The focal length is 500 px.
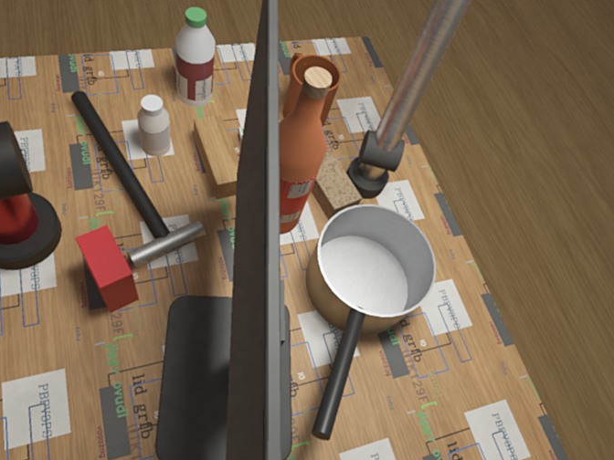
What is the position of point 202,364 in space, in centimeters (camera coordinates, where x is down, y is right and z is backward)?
(17.8, -13.9, -66.2)

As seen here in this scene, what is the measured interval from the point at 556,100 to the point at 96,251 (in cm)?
236.2

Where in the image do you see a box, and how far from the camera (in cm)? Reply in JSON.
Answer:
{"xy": [108, 267], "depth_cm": 61.1}

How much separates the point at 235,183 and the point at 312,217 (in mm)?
136

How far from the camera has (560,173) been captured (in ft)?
7.102

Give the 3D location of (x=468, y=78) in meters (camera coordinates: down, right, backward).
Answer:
(-0.702, 0.742, -2.333)

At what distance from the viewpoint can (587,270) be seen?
195.0 centimetres

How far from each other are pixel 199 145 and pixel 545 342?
4.858 ft

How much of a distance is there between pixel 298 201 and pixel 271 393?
461mm

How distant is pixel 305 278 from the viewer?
76.2cm

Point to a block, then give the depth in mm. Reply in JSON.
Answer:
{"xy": [217, 154], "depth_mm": 781}

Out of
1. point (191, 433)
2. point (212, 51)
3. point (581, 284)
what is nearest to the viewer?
point (191, 433)

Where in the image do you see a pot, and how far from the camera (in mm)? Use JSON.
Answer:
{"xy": [369, 278], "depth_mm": 780}

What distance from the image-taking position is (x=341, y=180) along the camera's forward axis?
32.04 inches

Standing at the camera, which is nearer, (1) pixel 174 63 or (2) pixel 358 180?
(2) pixel 358 180

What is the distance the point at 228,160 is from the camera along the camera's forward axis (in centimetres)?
78.1

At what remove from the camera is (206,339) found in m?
0.679

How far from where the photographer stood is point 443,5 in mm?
594

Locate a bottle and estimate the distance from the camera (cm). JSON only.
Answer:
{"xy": [301, 147], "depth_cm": 61.0}

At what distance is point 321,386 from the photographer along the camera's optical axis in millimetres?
691

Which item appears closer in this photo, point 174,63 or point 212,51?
point 212,51
